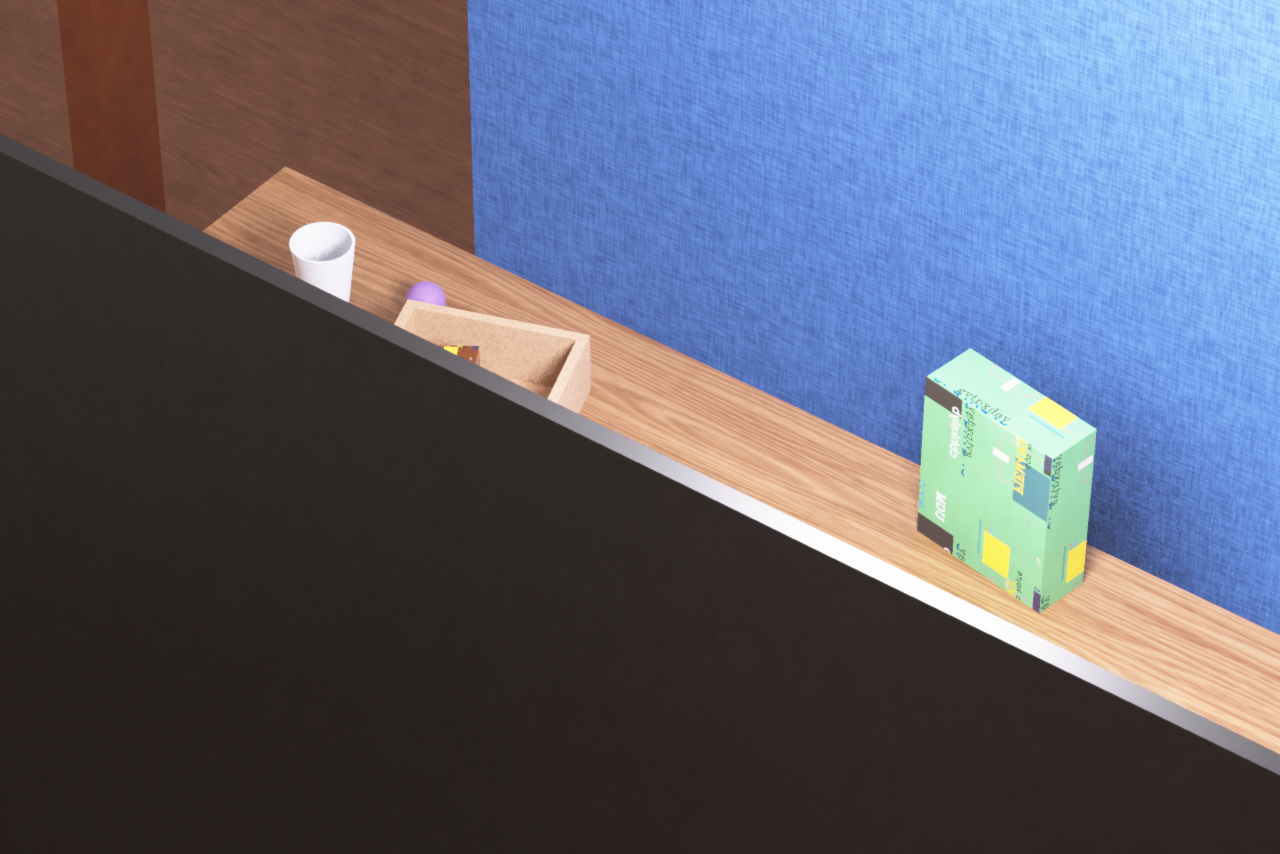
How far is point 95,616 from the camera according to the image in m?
4.406

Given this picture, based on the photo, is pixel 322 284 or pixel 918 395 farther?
pixel 918 395

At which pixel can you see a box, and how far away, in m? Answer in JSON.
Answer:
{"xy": [1005, 479], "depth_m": 4.394}

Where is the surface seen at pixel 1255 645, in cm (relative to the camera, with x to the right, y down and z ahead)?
(60.6, 21.5, 442.5)

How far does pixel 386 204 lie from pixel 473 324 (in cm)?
176.5

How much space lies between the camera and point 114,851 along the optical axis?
463.6 cm

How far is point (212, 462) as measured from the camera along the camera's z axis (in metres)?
4.136

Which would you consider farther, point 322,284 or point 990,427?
point 322,284

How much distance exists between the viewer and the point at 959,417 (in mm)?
4403

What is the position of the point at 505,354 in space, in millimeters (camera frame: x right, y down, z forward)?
(-141, -76, 4700)

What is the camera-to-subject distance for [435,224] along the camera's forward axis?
639.4cm

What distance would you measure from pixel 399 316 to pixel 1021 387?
69.0 centimetres

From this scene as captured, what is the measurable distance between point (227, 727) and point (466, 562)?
49.4 cm

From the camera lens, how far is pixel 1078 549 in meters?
4.450

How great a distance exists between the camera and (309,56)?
6.693 metres

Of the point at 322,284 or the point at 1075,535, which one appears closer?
the point at 1075,535

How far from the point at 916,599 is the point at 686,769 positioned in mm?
401

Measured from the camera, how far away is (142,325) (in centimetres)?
408.3
